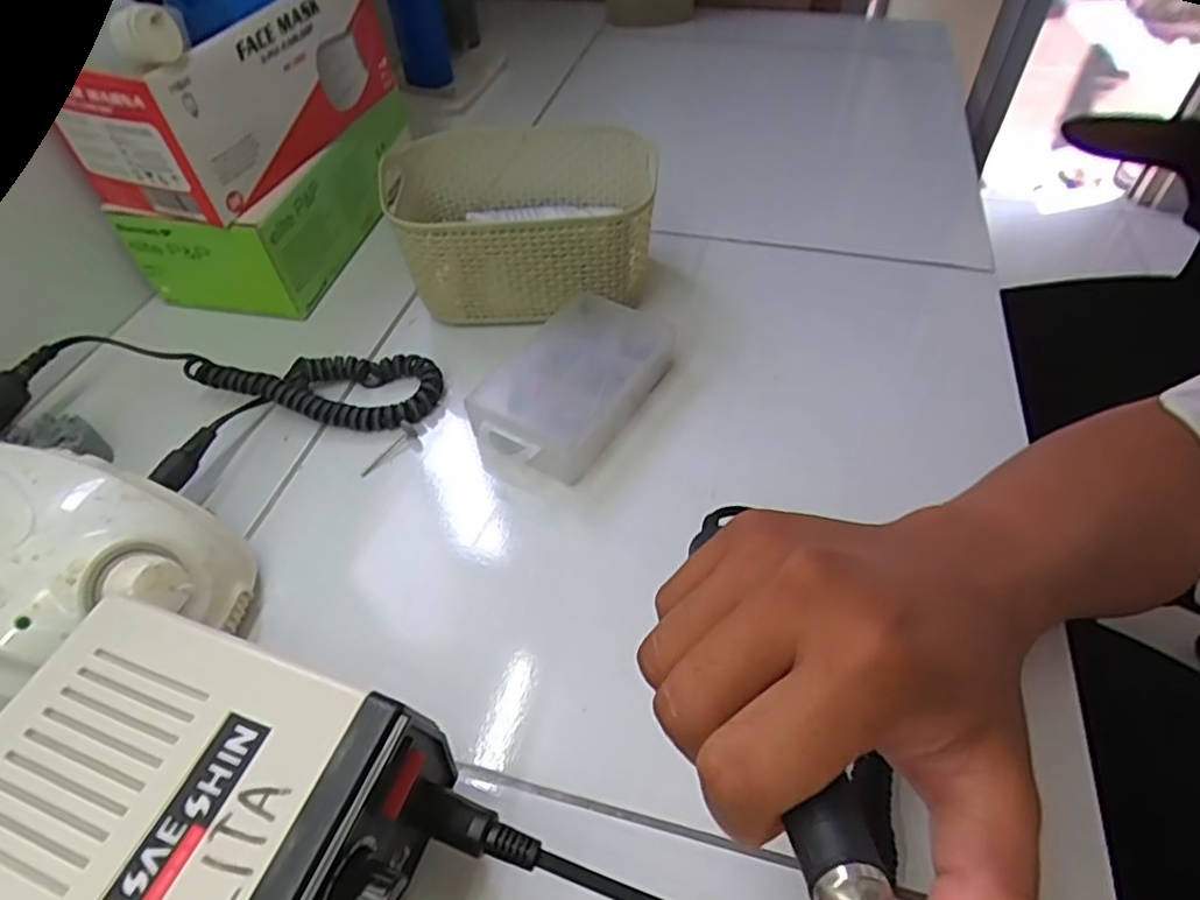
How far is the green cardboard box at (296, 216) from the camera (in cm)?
50.6
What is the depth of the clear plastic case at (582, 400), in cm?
39.5
